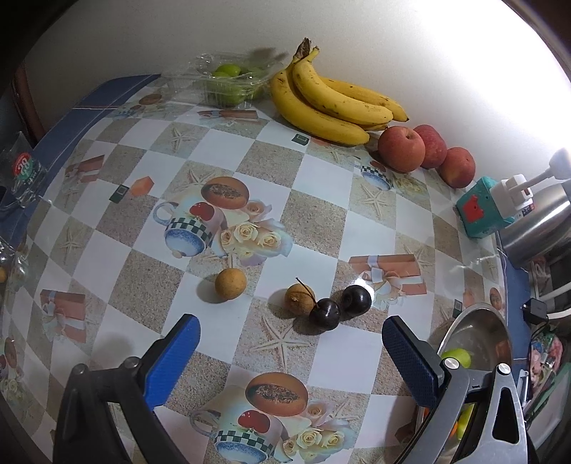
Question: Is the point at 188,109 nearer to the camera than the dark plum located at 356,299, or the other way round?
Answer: the dark plum located at 356,299

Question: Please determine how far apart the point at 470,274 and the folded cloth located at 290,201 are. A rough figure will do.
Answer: The camera can't see the folded cloth from here.

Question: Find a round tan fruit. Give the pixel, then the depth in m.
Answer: 230,283, 0.16 m

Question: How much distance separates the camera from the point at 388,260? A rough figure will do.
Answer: ~0.22 m

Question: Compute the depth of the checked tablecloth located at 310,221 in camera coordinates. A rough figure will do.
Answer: ~0.22 m

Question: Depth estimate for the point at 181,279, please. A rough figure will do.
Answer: ~0.18 m

